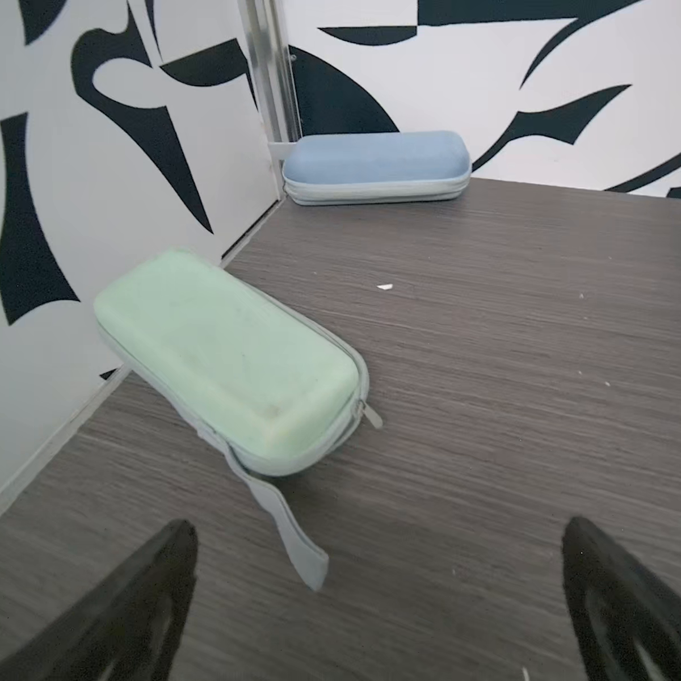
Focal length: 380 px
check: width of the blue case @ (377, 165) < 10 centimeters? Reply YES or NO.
YES
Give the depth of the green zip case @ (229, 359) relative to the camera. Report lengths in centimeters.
18.5 centimeters
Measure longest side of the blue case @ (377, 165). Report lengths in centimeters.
17.8 centimeters
